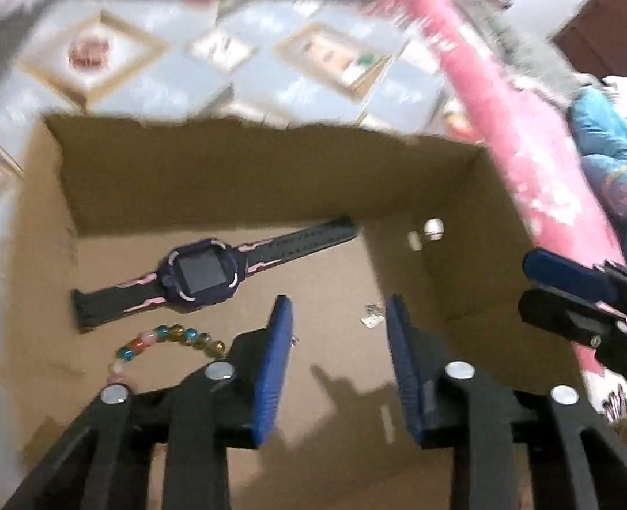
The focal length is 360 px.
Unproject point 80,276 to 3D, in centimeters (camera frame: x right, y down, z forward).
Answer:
(-15.6, 1.8, 20.0)

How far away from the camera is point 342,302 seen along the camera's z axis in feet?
0.885

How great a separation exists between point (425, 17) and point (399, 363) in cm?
67.1

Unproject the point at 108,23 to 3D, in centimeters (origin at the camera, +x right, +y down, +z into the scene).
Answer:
(-24.6, -25.6, 29.4)

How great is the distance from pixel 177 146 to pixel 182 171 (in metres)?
0.021

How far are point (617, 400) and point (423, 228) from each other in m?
0.363

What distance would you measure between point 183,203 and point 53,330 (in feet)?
0.376

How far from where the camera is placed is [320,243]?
0.279 metres

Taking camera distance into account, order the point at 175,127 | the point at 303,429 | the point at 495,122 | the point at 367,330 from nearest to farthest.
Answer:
the point at 175,127 → the point at 303,429 → the point at 367,330 → the point at 495,122

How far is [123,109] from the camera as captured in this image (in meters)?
0.264

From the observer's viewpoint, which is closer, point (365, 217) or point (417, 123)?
point (365, 217)

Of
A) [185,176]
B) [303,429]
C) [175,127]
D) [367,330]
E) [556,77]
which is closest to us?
[175,127]

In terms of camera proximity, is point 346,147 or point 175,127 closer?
point 175,127

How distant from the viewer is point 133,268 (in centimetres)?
21.8

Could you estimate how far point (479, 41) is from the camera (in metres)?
0.552

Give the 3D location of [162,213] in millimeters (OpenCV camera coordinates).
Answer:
(-99, -25, 216)

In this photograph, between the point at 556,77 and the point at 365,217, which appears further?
the point at 556,77

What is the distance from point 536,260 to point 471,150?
11.3 cm

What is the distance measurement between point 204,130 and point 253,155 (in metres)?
0.035

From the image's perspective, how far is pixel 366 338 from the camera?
0.867 ft

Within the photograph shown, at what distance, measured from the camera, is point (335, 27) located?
1.452ft

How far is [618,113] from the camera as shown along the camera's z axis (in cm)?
66.2

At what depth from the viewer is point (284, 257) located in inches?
10.32
